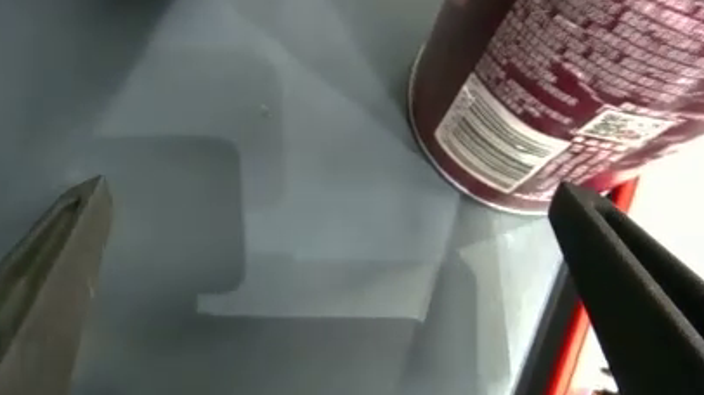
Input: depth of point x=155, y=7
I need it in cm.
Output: 17.6 cm
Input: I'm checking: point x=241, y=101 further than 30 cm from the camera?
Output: no
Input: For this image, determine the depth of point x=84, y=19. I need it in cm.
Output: 17.4 cm
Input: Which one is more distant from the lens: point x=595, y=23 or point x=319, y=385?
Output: point x=319, y=385
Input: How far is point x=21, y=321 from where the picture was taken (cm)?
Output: 7.9 cm
